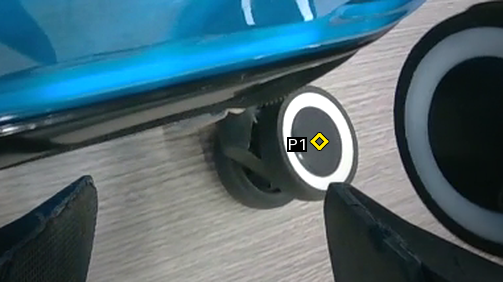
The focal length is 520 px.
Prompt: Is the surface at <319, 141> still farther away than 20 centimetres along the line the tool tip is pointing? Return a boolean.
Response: False

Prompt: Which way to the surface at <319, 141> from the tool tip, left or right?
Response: Right.

